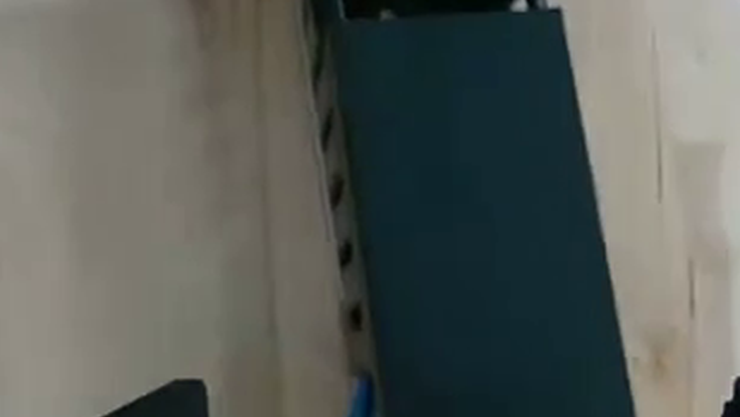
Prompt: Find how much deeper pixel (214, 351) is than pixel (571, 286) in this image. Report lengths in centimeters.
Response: Measured from the camera, pixel (214, 351) sits behind pixel (571, 286) by 4.6 centimeters.

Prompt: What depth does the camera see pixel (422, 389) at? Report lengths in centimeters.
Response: Pixel (422, 389) has a depth from the camera of 12.9 centimeters.

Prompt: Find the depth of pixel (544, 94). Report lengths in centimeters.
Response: The depth of pixel (544, 94) is 14.5 centimeters.

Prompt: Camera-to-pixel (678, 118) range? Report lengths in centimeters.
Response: From the lens, pixel (678, 118) is about 21.6 centimeters away.

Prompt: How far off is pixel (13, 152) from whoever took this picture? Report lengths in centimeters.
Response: Relative to the camera, pixel (13, 152) sits at a depth of 18.7 centimeters.

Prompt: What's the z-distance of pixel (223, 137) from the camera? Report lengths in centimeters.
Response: Measured from the camera, pixel (223, 137) is 19.5 centimeters away.

